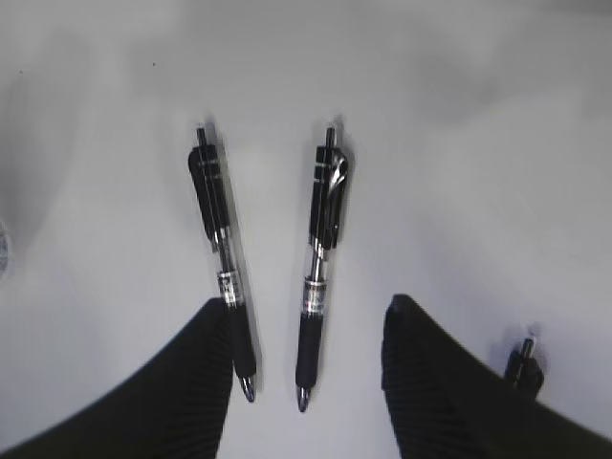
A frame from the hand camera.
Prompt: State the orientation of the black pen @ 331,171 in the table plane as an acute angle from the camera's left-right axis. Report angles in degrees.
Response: 85

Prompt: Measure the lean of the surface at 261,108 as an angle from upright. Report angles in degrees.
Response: 90

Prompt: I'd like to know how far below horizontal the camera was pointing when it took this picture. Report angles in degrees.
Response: 70

